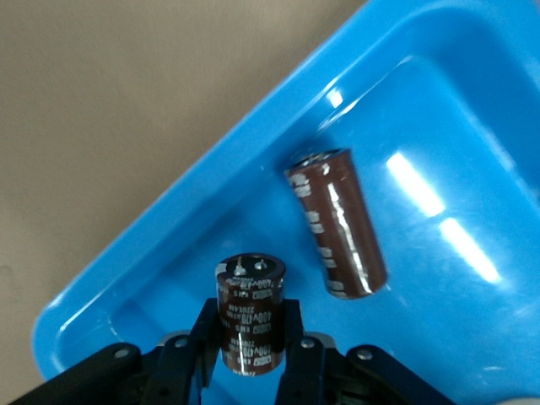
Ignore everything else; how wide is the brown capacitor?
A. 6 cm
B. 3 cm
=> B
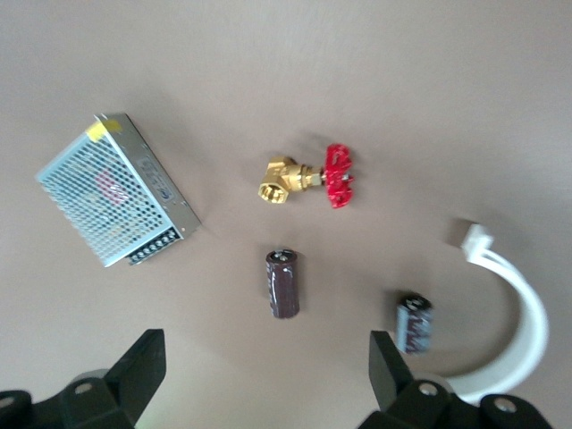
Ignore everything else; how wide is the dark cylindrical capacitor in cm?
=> 3 cm
